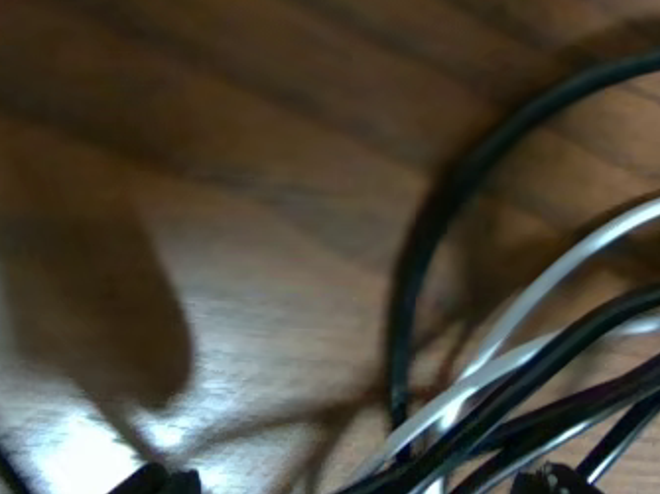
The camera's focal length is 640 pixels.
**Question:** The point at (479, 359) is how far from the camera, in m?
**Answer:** 0.12m

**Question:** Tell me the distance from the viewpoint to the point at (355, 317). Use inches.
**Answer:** 4in

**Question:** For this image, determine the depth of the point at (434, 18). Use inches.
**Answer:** 4in

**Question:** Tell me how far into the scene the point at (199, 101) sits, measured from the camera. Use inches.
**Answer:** 4in

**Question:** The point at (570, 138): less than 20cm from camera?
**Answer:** Yes

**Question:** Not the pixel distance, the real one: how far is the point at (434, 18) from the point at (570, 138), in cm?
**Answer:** 3cm

